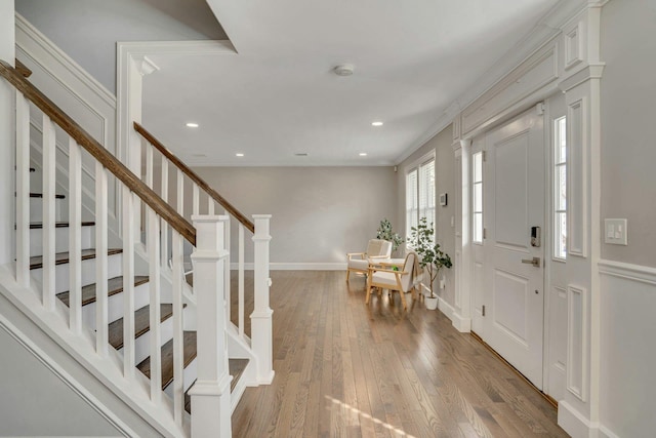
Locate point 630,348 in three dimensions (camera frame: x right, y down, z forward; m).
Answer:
(1.39, 0.59, 1.66)

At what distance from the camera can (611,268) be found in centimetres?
176

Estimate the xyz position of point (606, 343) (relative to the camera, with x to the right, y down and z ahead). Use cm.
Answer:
(138, 62, 180)

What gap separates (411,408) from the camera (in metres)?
2.22

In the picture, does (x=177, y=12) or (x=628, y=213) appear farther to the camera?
(x=177, y=12)

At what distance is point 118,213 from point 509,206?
2.94 meters

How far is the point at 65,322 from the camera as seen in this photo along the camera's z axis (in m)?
1.60

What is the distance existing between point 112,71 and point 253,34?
3.79 feet

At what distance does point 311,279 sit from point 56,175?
479 centimetres

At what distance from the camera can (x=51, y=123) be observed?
5.13ft

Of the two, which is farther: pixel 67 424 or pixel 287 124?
pixel 287 124

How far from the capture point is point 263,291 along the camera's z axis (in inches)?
101

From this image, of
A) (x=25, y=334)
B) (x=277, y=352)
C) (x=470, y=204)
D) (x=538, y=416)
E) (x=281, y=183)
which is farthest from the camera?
(x=281, y=183)

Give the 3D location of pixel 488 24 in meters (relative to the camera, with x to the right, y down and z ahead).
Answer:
(0.99, -1.20, 2.23)

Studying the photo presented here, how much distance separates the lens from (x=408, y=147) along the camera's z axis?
6.17 meters

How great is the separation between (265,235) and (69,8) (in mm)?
2193

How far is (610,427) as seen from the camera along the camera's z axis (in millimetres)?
1780

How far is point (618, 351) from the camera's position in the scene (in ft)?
5.67

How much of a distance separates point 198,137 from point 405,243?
13.8ft

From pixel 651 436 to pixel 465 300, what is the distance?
2140 millimetres

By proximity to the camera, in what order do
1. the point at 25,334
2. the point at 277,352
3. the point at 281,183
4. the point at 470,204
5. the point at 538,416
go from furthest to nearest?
the point at 281,183 → the point at 470,204 → the point at 277,352 → the point at 538,416 → the point at 25,334

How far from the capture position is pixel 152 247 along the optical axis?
60.8 inches

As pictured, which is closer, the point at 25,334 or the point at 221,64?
the point at 25,334
